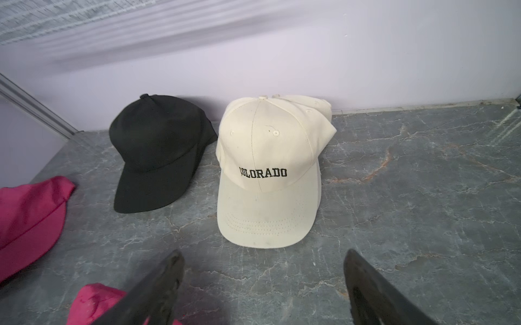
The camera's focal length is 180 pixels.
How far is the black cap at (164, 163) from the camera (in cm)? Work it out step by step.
Real size ~ 20.0 cm
Edges: (160, 95), (167, 204)
Apparent size = sqrt((167 - 160)**2 + (204 - 95)**2) = 109 px
Depth = focal length * real size / apparent size = 180 * 20.0 / 109 = 33.0 cm
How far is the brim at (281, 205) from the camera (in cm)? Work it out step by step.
Real size ~ 17.2 cm
Edges: (217, 212), (319, 201)
Apparent size = sqrt((319 - 217)**2 + (212 - 201)**2) = 103 px
Depth = focal length * real size / apparent size = 180 * 17.2 / 103 = 30.1 cm
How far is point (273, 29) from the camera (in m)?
0.319
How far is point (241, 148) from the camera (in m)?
0.264
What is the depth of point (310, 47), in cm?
32.7
